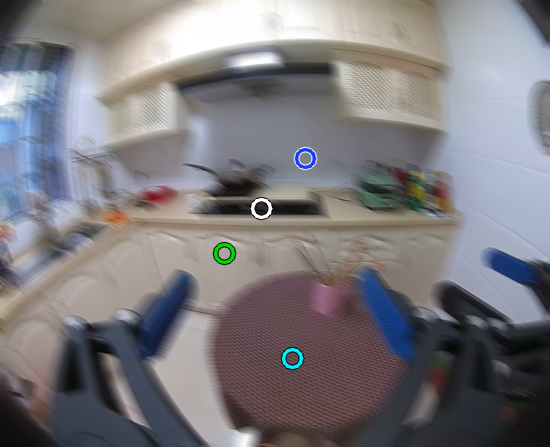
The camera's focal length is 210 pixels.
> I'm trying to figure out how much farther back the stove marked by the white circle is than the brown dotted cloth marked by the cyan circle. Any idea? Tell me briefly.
Depth difference is 75.8 centimetres.
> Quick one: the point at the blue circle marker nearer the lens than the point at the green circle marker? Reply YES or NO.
NO
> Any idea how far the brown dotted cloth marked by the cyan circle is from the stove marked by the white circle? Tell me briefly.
I get 85.1 centimetres.
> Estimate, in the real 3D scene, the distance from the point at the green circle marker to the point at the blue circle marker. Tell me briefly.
The distance is about 86.4 centimetres.
